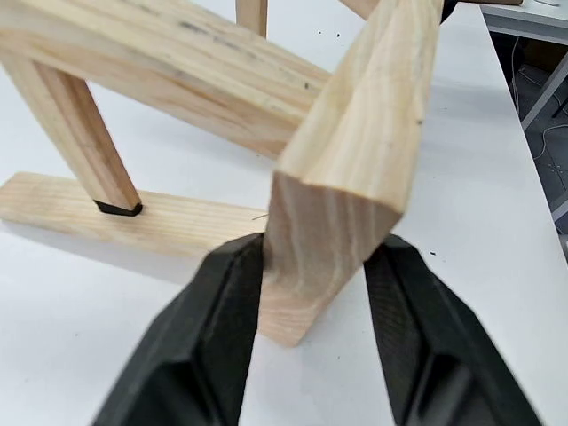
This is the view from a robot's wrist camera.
The depth at the spot at pixel 295,222 is 0.070 m.
Seen from the camera, the lowest leg near 132,217 lies at a depth of 0.191 m.
Comparing the spot at pixel 406,146 and the spot at pixel 51,251, the more distant object is the spot at pixel 51,251.
The spot at pixel 180,296 appears at a camera distance of 0.063 m.
